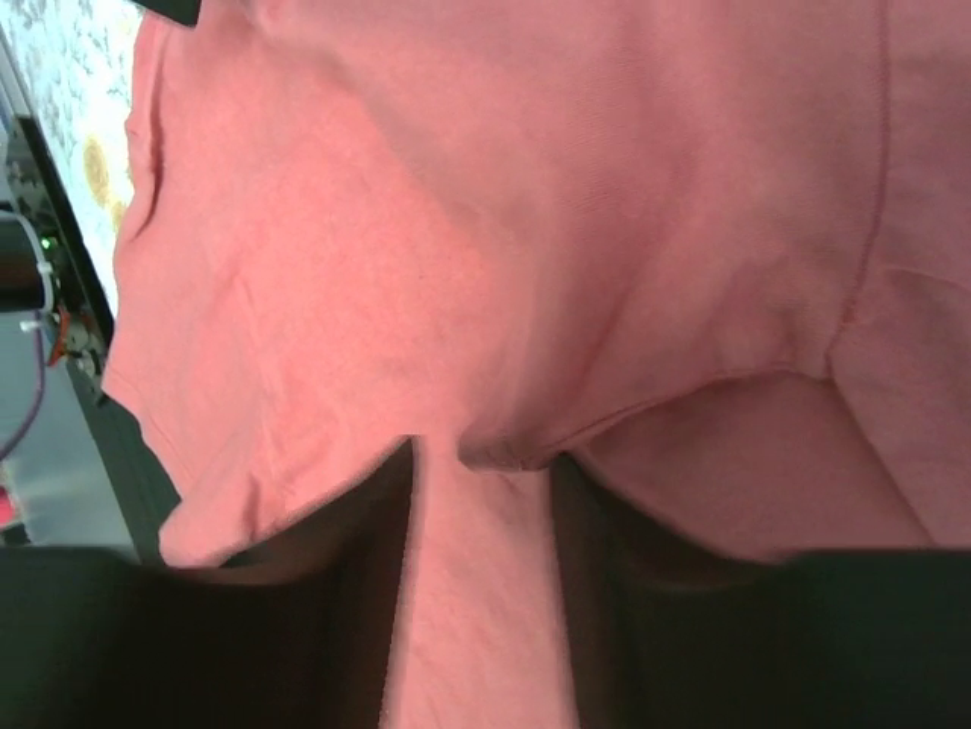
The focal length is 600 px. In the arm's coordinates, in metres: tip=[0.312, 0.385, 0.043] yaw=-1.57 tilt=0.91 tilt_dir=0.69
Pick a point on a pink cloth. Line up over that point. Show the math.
Pink cloth: at (642, 236)
Spot straight below the gripper: (538, 424)
Error right in the picture ≈ 0.039 m
Error up in the picture ≈ 0.051 m
Picture right, in the arm's axes = (cos(yaw), sin(yaw)) = (cos(-1.57), sin(-1.57)) = (0.001, -1.000)
Picture up, in the arm's axes = (-sin(yaw), cos(yaw)) = (1.000, 0.001)
Move = error right × picture right + error up × picture up = 0.039 × (0.001, -1.000) + 0.051 × (1.000, 0.001) = (0.051, -0.039) m
Goal = tip + move = (0.312, 0.385) + (0.051, -0.039) = (0.363, 0.346) m
Length of the move = √(0.051² + (-0.039)²) = 0.064 m
Lined up before the move (within 0.02 m)? 0.064 ≥ 0.02, so no
